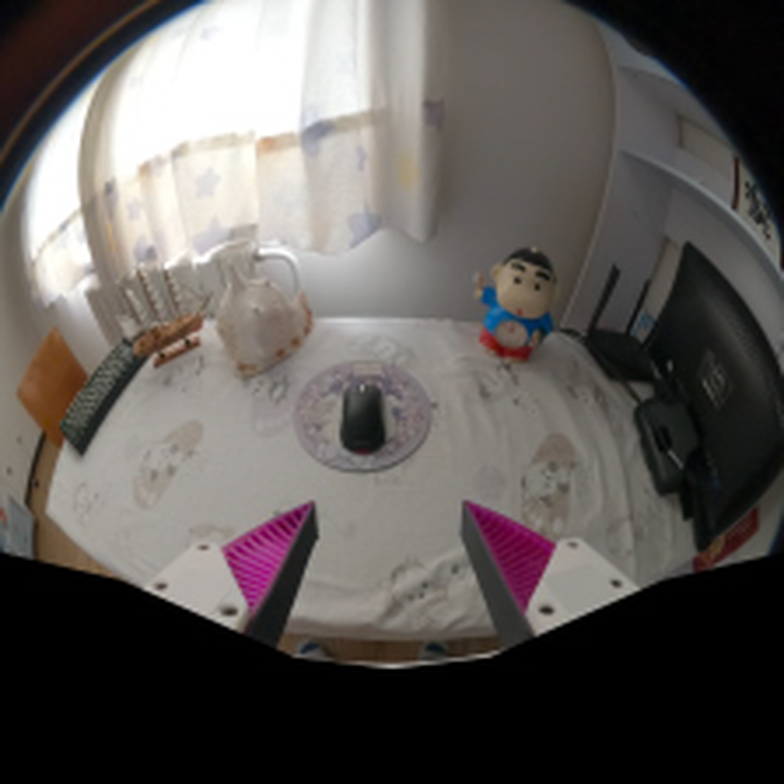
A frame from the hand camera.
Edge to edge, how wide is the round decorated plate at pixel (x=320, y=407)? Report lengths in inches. 8.7 inches
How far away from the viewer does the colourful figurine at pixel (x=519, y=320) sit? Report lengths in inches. 20.5 inches
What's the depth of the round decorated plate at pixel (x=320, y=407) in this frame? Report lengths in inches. 19.8 inches
